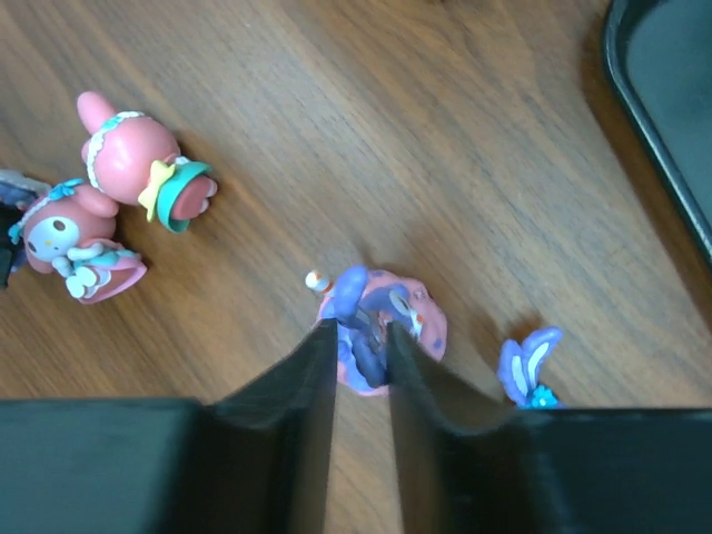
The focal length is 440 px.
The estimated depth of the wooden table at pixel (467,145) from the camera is 203 mm.
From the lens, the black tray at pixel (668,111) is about 184 mm away.
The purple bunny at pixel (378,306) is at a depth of 158 mm.
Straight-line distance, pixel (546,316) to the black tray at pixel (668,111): 101 mm.
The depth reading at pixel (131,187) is 203 mm.
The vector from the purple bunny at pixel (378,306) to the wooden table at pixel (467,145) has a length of 95 mm.
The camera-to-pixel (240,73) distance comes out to 220 mm.
